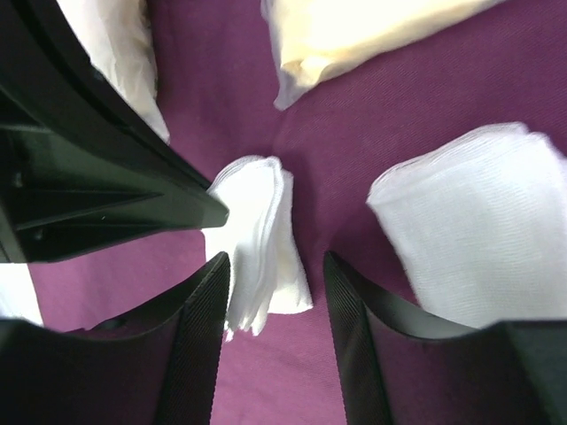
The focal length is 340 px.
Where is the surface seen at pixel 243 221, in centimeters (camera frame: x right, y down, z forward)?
(-1.5, 0.5, 14.7)

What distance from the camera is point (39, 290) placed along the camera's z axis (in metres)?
0.380

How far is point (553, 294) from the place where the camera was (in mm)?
87

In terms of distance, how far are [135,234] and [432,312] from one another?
4.66 inches

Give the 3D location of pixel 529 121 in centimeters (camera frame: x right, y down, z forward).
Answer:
(7.1, -2.5, 9.6)

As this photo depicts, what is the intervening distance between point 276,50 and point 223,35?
0.037m

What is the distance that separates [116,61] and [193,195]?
79 millimetres

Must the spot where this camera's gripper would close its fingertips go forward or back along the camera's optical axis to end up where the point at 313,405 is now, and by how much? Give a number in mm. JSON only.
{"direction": "forward", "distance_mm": 24}

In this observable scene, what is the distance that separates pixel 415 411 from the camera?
2.38 inches

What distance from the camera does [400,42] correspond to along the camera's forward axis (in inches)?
3.90

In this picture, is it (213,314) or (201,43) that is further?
(201,43)

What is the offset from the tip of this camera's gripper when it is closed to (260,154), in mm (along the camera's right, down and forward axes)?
(-7, -46, 6)

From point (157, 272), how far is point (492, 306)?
0.641 feet

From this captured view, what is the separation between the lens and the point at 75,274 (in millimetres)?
312

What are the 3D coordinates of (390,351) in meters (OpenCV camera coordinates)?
(0.021, 0.027, 0.065)

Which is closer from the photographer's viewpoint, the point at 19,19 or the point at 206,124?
the point at 19,19

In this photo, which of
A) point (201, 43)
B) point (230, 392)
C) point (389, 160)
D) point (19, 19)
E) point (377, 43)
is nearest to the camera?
point (19, 19)

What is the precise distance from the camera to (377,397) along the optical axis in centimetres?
7.4

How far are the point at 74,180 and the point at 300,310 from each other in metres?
0.104

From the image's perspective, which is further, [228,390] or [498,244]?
[228,390]

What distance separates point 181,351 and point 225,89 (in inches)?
4.73

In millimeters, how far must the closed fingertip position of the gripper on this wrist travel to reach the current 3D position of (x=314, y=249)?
17

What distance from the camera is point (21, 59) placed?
0.078 metres

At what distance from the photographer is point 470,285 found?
101 millimetres

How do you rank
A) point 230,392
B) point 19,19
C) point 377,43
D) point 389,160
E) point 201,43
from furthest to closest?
1. point 230,392
2. point 201,43
3. point 389,160
4. point 377,43
5. point 19,19

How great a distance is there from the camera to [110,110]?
4.42 inches

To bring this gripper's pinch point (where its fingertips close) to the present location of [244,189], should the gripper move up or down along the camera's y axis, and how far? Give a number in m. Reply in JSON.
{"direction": "up", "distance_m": 0.030}
